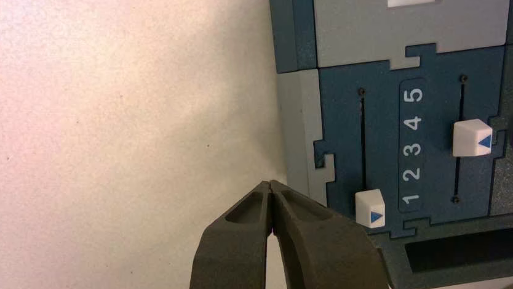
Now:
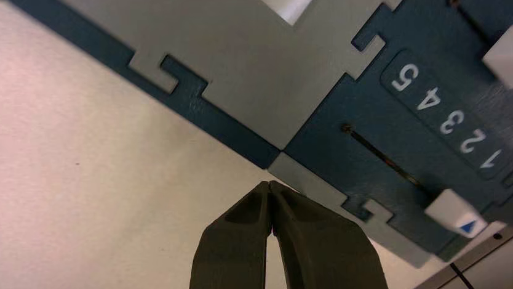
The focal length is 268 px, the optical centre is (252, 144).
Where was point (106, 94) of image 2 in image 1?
[251, 96]
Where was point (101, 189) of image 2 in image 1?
[220, 171]
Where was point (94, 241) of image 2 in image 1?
[198, 216]
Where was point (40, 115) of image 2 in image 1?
[196, 103]
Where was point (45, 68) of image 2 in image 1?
[214, 68]
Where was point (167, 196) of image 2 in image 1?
hidden
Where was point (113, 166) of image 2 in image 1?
[236, 153]
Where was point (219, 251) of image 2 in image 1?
on the gripper
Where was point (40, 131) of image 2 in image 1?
[192, 115]
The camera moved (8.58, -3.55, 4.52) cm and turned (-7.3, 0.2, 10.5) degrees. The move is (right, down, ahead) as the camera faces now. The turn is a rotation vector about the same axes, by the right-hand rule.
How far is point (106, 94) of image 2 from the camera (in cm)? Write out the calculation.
Same point in image 1: (251, 96)
Lens distortion: small
With the camera's turn undone = (251, 96) rotated by (7.3, -0.2, -10.5) degrees = (238, 61)
Shift in x = 238 − 106 = 132 px
Pixels from centre = 238 − 252 = -14 px
Depth = (focal length × move right − pixels from centre × move ahead) ÷ shift = (268 × 8.58 − (-14) × 4.52) ÷ 132 = (2299.44 − (-63.28)) ÷ 132 = 2362.72 ÷ 132 = 17.9 cm
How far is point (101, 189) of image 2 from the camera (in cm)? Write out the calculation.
Same point in image 1: (220, 171)
Lens distortion: small
With the camera's turn undone = (220, 171) rotated by (7.3, -0.2, -10.5) degrees = (222, 142)
Shift in x = 222 − 101 = 121 px
Pixels from centre = 222 − 252 = -30 px
Depth = (focal length × move right − pixels from centre × move ahead) ÷ shift = (268 × 8.58 − (-30) × 4.52) ÷ 121 = (2299.44 − (-135.6)) ÷ 121 = 2435.04 ÷ 121 = 20.1 cm
